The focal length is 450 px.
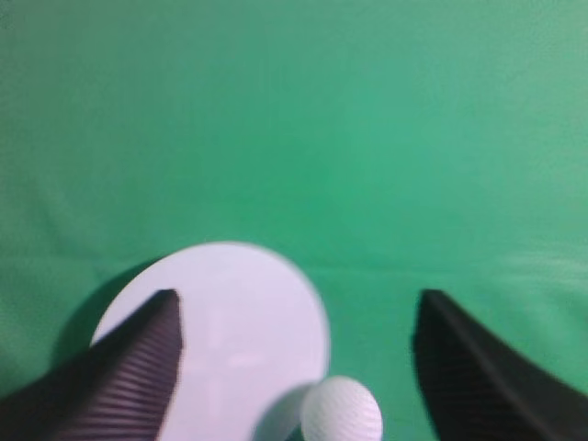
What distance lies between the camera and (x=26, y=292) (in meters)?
0.226

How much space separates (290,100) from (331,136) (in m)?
0.028

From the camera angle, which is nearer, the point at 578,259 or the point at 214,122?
the point at 214,122

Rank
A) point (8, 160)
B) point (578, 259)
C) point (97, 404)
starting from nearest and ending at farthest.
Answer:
1. point (97, 404)
2. point (8, 160)
3. point (578, 259)

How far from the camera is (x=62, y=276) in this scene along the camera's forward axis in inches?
8.96

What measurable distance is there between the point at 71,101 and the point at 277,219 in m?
0.118

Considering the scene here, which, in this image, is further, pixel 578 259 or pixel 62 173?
pixel 578 259

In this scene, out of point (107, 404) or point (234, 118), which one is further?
point (234, 118)

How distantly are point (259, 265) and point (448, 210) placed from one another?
0.355ft

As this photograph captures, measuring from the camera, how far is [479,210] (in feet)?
0.825

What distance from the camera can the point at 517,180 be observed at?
0.253m

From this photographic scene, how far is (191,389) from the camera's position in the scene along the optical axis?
22.9 centimetres

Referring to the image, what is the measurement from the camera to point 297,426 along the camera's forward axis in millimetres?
239

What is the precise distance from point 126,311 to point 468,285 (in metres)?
0.180

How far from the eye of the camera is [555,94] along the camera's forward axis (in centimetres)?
25.4

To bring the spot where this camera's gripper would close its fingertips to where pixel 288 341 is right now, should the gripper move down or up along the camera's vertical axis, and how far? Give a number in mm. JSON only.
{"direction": "down", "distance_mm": 39}

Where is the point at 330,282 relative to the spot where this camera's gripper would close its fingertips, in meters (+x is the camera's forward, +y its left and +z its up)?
(0.123, -0.017, -0.010)

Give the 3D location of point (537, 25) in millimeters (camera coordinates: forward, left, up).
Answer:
(251, -134, 99)

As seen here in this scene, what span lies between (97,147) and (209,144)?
0.055 meters

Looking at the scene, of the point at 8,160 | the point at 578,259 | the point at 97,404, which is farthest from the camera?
the point at 578,259

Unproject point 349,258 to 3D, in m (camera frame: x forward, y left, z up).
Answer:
(0.244, -0.030, -0.029)

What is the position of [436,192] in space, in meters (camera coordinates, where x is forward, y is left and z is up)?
(0.248, -0.078, 0.007)

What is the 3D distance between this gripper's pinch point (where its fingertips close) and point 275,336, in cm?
12.1

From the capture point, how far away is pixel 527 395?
0.241 feet

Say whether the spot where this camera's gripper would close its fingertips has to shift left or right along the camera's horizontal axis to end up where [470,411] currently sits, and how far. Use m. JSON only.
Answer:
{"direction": "right", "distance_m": 0.034}

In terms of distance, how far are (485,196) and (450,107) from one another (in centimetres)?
5.3

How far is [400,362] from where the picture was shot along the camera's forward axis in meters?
0.249
